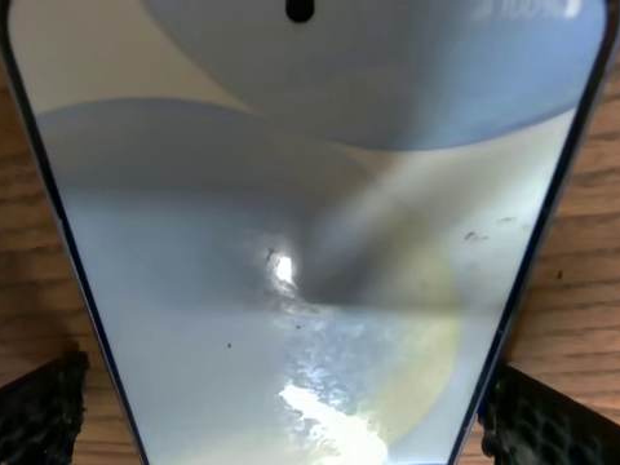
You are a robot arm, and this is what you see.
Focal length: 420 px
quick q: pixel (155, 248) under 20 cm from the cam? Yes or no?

Yes

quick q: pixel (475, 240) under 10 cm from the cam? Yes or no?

Yes

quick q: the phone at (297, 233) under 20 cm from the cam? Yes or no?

Yes

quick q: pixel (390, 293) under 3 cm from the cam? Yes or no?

No

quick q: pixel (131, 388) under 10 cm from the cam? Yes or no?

Yes

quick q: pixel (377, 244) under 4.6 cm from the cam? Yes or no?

No

